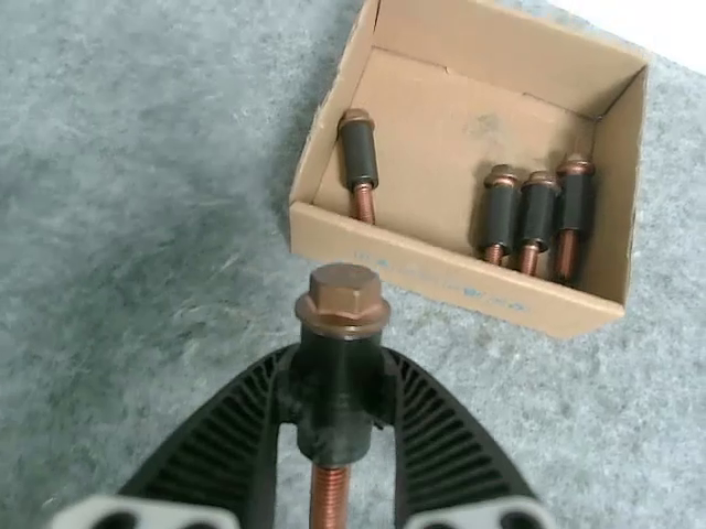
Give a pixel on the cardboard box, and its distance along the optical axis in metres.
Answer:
[442,272], 0.223 metres

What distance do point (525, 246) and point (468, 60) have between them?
0.397ft

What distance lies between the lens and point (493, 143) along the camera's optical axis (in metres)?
0.296

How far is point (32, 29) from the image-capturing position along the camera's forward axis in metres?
0.288

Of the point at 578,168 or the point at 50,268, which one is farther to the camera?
the point at 578,168

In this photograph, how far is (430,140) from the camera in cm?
29.1

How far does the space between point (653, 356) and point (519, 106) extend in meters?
0.163

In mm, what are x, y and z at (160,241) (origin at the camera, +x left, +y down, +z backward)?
(103, -12, -251)

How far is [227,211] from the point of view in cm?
26.2

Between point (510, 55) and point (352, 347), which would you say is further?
point (510, 55)

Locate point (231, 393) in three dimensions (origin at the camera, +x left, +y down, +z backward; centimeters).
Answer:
(2.6, 2.5, -9.8)

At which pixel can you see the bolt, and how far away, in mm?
[343,301], 99 mm

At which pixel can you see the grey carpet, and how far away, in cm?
(132, 166), 26.4 cm

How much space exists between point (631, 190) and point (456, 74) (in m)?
0.130

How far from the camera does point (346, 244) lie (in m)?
0.225

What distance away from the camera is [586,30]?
34.2 cm

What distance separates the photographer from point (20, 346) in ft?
0.740

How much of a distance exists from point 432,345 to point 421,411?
15.3 cm

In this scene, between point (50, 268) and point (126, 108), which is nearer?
point (50, 268)

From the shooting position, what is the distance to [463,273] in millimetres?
218
